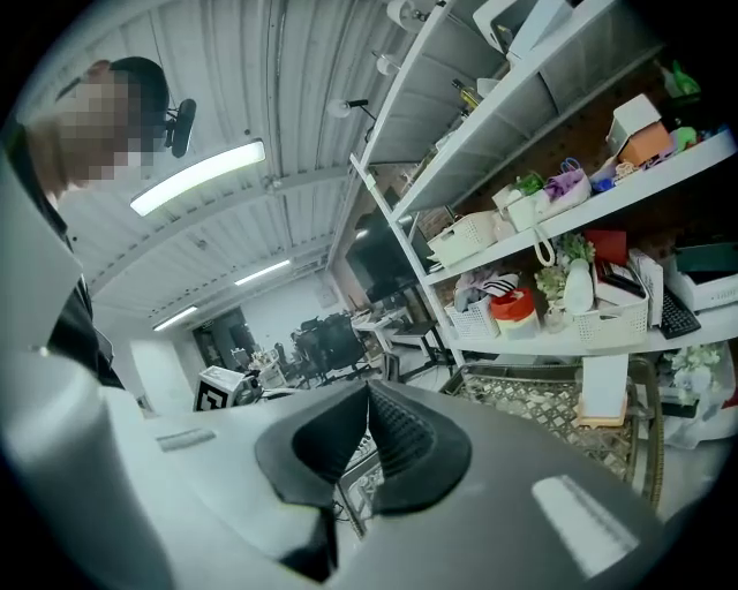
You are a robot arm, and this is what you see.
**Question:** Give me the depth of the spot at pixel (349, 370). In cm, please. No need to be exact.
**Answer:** 278 centimeters

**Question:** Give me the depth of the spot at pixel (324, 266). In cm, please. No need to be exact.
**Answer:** 484 centimeters

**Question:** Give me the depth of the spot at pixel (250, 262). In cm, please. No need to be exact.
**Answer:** 325 centimeters

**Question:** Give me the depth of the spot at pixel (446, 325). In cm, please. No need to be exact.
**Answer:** 97 centimeters

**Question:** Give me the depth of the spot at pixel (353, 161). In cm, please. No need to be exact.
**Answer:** 102 centimeters

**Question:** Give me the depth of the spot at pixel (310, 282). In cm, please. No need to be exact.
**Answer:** 471 centimeters

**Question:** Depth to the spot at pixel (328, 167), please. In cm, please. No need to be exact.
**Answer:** 202 centimeters

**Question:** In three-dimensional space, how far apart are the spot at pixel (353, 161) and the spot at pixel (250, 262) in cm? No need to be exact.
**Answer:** 328 centimeters

